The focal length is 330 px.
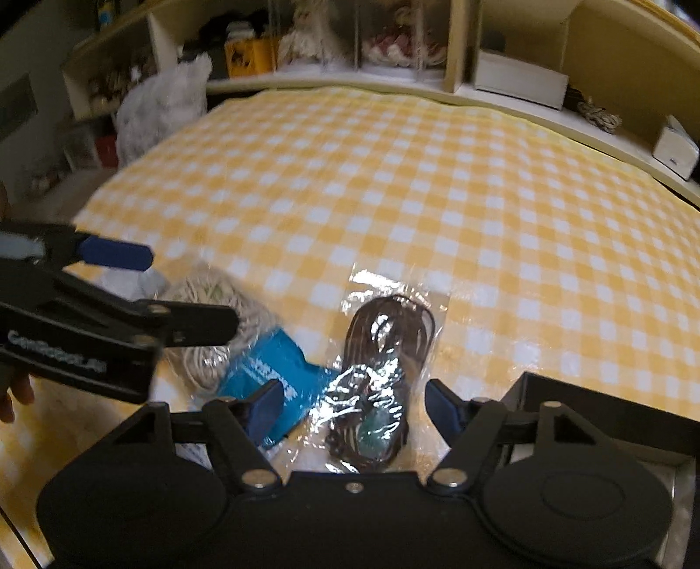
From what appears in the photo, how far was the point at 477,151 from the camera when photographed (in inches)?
13.82

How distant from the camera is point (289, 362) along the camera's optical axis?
0.199 m

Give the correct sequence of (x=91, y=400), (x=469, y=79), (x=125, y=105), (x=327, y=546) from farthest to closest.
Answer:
(x=125, y=105), (x=469, y=79), (x=91, y=400), (x=327, y=546)

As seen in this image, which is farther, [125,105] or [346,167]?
[125,105]

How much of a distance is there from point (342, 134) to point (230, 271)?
239mm

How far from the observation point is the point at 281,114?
1.380 ft

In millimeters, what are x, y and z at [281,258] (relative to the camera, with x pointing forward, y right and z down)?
(260, -63, -38)

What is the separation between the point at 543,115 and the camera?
15.78 inches

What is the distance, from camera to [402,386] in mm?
194

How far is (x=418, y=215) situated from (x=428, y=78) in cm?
37.3

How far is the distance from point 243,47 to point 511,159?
0.608 metres

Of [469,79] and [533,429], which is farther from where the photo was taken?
[469,79]

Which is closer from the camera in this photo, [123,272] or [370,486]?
[370,486]

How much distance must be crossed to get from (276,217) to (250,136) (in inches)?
7.42

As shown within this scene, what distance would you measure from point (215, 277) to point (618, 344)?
326 mm

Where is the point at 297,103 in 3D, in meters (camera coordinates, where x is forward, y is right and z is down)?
(0.447, -0.098, -0.324)

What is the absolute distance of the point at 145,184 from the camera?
1.067 feet

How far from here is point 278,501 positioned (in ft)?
0.162

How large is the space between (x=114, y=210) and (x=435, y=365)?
388mm

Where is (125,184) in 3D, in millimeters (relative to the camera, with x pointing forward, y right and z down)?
(325, -305, -156)

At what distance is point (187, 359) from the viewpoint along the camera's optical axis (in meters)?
0.184

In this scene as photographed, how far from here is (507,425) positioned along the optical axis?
3.13 inches

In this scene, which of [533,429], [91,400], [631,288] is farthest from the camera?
[631,288]
